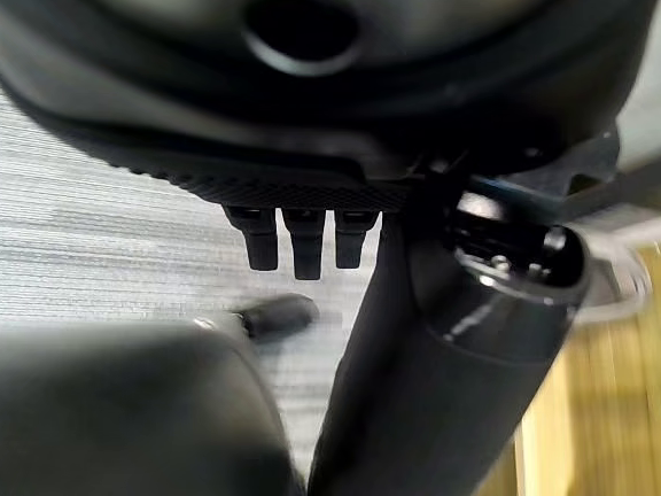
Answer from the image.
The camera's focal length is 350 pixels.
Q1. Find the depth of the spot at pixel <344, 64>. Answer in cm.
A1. Approx. 4.9 centimeters

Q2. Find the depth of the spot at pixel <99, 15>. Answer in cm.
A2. Approx. 4.6 centimeters

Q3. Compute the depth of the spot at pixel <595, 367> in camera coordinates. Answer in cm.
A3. Approx. 37.5 centimeters

